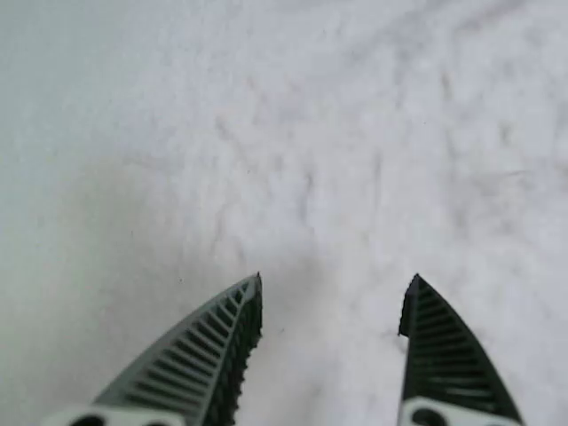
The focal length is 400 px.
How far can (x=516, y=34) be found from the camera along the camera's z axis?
18.5 cm

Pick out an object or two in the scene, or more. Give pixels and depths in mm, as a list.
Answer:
- bare table (311, 133): 193 mm

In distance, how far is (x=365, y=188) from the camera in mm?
180

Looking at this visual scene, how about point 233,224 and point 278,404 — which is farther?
point 233,224

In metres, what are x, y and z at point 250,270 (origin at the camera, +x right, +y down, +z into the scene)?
(-0.015, 0.025, 0.181)

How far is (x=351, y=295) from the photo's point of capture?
0.169 metres

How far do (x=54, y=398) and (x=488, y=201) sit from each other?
211mm

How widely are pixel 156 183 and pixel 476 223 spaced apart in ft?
0.491

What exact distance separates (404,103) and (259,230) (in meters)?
0.090

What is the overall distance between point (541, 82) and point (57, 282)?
24.5 centimetres

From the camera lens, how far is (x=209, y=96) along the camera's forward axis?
0.210 metres

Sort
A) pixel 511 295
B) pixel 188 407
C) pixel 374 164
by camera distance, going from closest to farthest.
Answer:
pixel 188 407, pixel 511 295, pixel 374 164

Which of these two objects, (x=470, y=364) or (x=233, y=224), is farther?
(x=233, y=224)

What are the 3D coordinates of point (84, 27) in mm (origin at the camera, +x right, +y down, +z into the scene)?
(-119, -112, 241)

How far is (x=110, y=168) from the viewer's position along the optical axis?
211 millimetres

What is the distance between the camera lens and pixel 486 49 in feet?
0.611

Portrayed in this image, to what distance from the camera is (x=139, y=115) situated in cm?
21.6

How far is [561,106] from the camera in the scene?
17.2cm
